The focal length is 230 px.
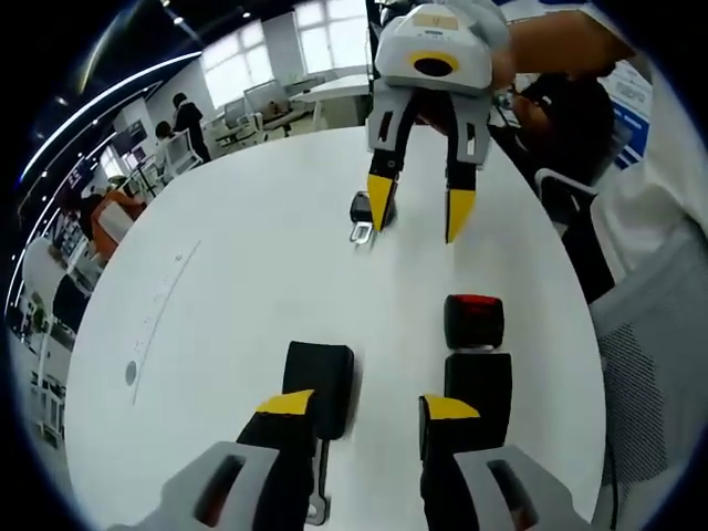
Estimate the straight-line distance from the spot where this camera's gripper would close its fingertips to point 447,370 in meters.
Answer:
0.07

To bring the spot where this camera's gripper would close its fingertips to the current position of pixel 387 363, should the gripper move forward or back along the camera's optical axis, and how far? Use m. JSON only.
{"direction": "forward", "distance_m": 0.068}

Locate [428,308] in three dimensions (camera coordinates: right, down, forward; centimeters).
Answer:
(6.0, 2.3, 20.9)

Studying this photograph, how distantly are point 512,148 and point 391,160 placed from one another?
0.90 m

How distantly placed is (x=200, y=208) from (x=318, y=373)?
18.04 inches

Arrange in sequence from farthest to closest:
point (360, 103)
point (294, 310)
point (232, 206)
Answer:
point (360, 103), point (232, 206), point (294, 310)

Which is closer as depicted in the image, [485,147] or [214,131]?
[485,147]

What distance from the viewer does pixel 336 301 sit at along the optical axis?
8.82 inches

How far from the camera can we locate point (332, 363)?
0.533 feet

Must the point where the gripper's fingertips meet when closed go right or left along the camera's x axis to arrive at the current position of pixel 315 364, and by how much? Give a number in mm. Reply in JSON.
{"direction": "left", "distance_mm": 38}

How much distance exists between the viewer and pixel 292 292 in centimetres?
23.6

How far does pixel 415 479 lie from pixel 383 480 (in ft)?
0.08

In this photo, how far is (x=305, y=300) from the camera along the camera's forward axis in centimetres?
22.9

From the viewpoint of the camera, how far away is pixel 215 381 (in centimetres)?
18.5

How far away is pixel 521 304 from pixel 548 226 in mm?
161

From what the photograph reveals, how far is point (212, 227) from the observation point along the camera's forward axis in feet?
1.11

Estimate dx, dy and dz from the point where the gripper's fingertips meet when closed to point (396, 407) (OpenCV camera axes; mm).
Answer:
(22, 38, 46)

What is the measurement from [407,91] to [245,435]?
229 mm

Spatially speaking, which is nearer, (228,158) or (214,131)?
(228,158)

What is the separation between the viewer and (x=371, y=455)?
141 millimetres

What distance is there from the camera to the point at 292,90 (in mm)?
2768

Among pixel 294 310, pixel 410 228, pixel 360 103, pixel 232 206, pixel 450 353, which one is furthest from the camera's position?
pixel 360 103

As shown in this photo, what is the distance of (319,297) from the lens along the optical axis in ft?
0.75

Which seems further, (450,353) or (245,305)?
(245,305)

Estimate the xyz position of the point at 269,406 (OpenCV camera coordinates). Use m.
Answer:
(-0.040, 0.053, 0.084)

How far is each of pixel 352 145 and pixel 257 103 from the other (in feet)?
9.27

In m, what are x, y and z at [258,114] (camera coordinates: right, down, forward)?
(-1.239, -1.976, 2.020)
